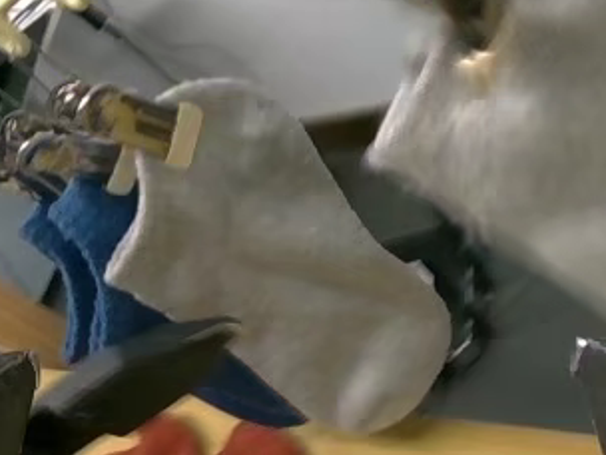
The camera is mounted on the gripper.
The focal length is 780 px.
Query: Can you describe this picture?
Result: Pale grey and blue socks hang from metal clips, with dark gripper parts at the edges and blurry red shapes on a tan surface below.
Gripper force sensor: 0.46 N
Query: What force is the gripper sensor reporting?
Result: 0.46 N
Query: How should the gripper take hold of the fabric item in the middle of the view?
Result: Pinch the cloth gently
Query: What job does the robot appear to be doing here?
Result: It seems to be hanging up socks or taking them down from clips.
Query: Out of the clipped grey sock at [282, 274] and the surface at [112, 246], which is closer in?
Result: the surface at [112, 246]
